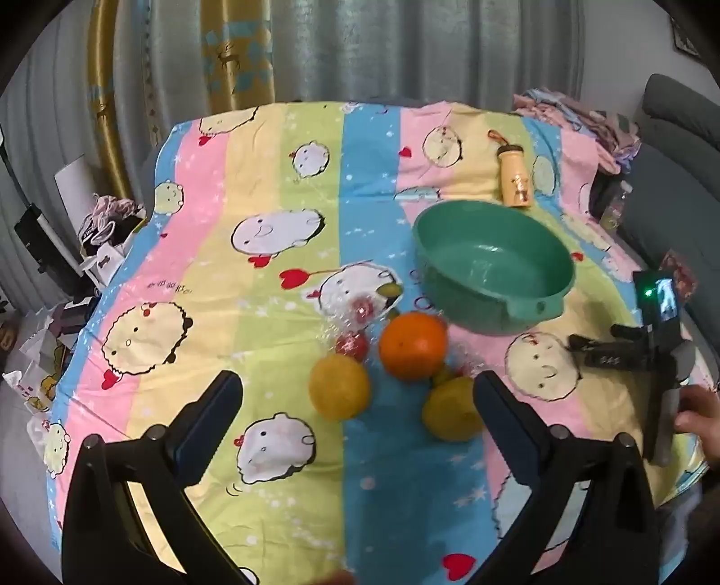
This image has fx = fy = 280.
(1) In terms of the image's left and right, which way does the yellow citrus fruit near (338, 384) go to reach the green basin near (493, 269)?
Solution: right
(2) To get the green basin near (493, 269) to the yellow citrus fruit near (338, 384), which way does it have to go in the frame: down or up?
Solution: down
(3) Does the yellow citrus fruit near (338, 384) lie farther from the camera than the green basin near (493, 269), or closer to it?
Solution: closer
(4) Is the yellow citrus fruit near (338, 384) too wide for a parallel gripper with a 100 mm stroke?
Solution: No
